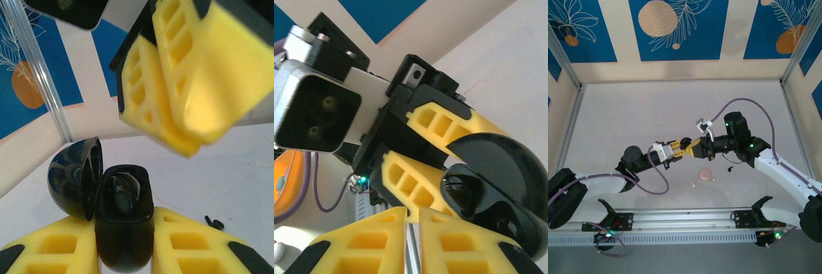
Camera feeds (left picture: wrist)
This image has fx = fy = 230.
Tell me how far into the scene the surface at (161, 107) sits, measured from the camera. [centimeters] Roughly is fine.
8 centimeters

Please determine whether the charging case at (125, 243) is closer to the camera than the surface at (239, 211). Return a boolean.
true

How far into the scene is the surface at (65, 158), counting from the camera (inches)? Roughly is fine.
3 inches

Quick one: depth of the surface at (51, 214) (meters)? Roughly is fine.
0.46 meters

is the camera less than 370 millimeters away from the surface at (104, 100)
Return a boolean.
false

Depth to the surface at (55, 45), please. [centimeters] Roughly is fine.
74 centimeters

